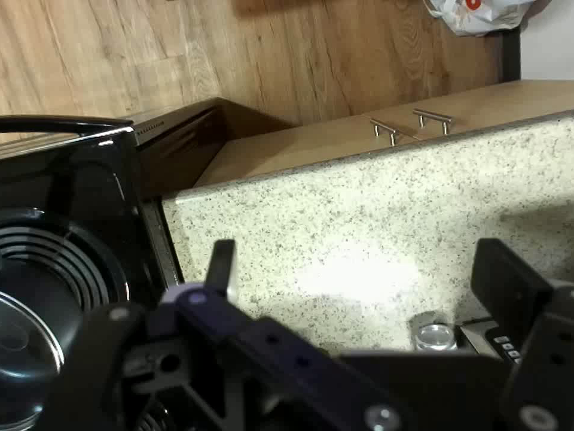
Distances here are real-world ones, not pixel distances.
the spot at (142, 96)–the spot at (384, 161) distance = 103.5 centimeters.
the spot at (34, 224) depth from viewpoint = 51.1 centimeters.
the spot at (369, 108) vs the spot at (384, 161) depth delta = 82.7 centimeters.
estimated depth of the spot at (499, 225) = 58.8 centimeters.
